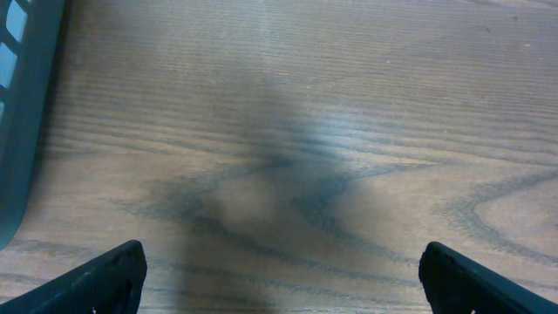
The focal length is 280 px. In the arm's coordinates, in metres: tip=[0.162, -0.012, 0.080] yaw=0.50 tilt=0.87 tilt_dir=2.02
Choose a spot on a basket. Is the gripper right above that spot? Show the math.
Basket: pixel (24, 113)
Going straight down, the gripper lands at: (269, 269)
Offset right in the image ≈ -0.172 m
Offset up in the image ≈ 0.095 m
Image right, in the arm's axes = (cos(yaw), sin(yaw)) = (cos(0.50), sin(0.50)) = (0.878, 0.479)
Image up, in the arm's axes = (-sin(yaw), cos(yaw)) = (-0.479, 0.878)
Move = offset right × image right + offset up × image up = -0.172 × (0.878, 0.479) + 0.095 × (-0.479, 0.878) = (-0.197, 0.001) m
Target = tip + move = (0.162, -0.012) + (-0.197, 0.001) = (-0.035, -0.011) m
Distance to move = √((-0.197)² + 0.001²) = 0.197 m
Lined up (within 0.02 m)? 0.197 ≥ 0.02, so no
